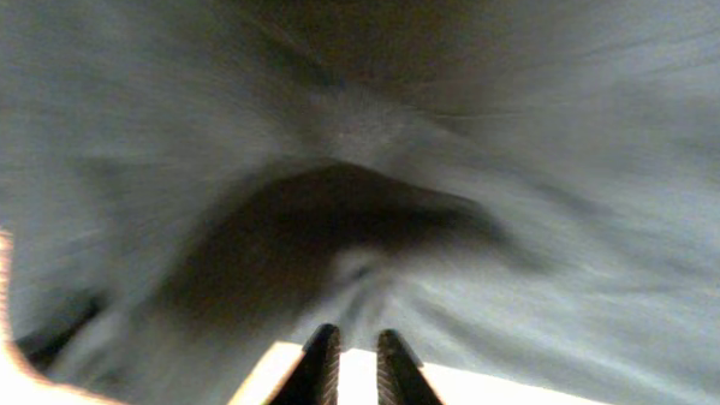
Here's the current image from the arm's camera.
[request] What's the length of the vector from the spot at pixel <707, 216> to the spot at pixel <257, 337>? Report lengths in centimeters. Format: JSON
[reply] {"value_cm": 16.6}
[request] What is the true 3D distance from the spot at pixel <451, 359> to the spot at pixel <251, 395>? Report lengths in centimeters. Format: JSON
[reply] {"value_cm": 10.1}
[request] camera to the spot at pixel <257, 337> distance pls
Report lengths in centimeters. Format: JSON
[reply] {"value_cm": 17.3}
